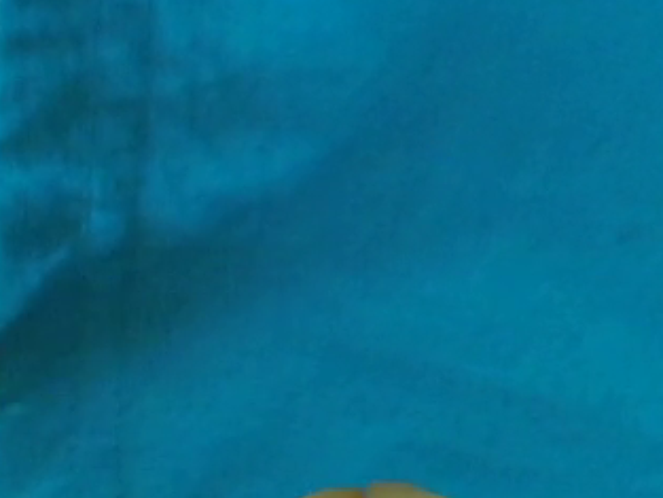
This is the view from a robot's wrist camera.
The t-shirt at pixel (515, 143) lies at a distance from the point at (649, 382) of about 5.4cm.
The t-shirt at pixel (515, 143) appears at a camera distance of 13.1cm.
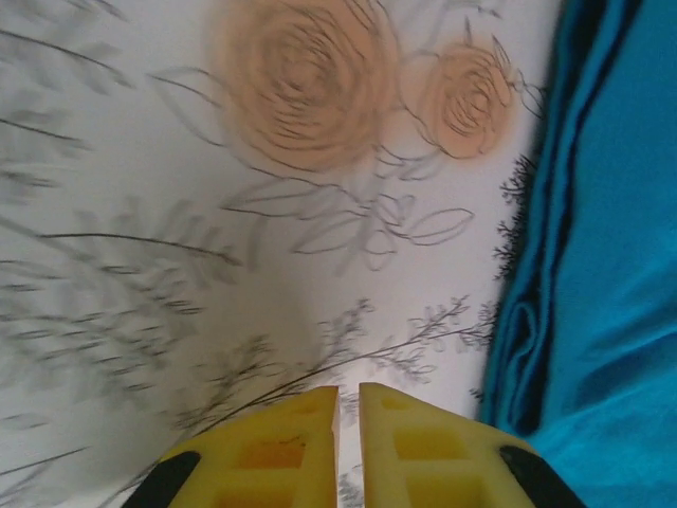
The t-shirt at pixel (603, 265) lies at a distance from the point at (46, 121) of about 14.8cm.
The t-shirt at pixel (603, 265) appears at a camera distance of 13.0cm.
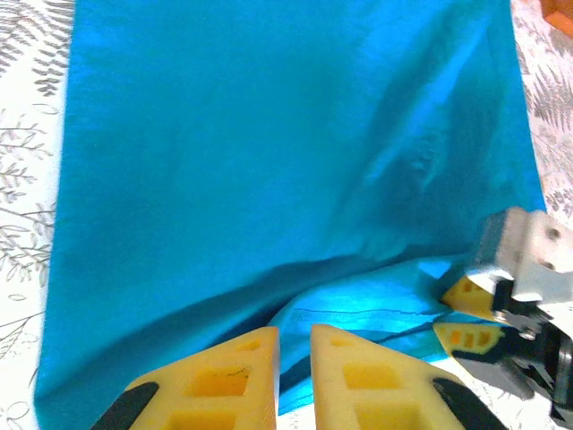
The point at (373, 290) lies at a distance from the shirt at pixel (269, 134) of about 12.1cm.
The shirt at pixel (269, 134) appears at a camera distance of 21.7cm.
